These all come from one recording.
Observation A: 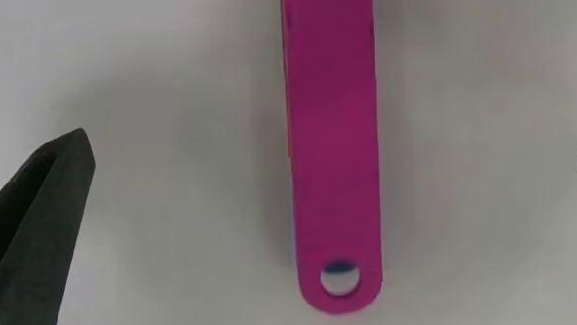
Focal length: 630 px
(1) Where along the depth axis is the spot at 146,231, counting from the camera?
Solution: roughly 0.157 m
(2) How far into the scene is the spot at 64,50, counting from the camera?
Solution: roughly 0.151 m
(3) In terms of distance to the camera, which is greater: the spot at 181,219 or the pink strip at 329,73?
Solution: the spot at 181,219
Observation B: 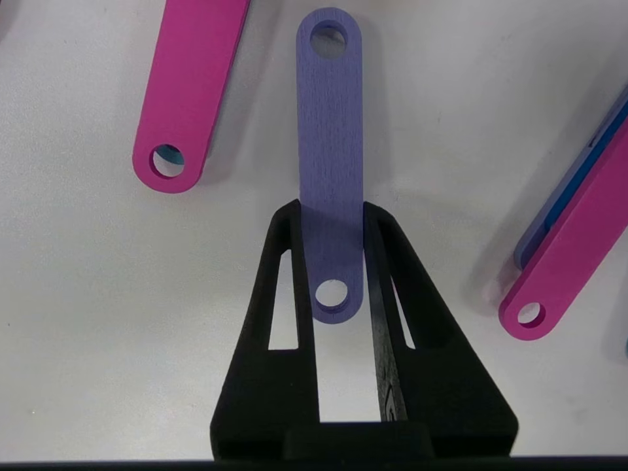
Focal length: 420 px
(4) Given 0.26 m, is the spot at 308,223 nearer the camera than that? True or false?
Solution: true
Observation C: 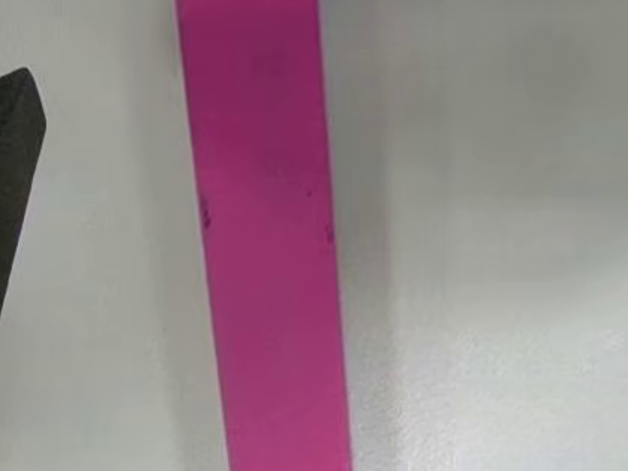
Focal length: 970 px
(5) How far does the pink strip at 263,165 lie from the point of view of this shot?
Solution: roughly 0.142 m
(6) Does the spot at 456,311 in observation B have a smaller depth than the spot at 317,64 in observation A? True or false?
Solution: false
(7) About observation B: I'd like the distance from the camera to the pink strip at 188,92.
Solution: roughly 0.115 m
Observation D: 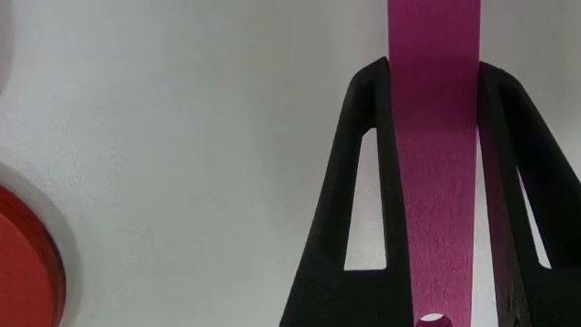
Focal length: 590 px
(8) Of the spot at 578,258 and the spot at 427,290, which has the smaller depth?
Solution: the spot at 578,258
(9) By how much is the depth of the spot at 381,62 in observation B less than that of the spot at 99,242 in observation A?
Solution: 0.032 m
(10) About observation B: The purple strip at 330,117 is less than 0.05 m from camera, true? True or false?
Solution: false
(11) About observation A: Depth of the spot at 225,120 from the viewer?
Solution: roughly 0.155 m
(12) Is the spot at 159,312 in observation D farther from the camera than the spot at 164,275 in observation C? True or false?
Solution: true
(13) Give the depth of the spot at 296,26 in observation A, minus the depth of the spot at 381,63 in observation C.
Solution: -0.021 m
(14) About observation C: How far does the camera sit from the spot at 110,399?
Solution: roughly 0.168 m
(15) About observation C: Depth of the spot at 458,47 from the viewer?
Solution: roughly 0.144 m
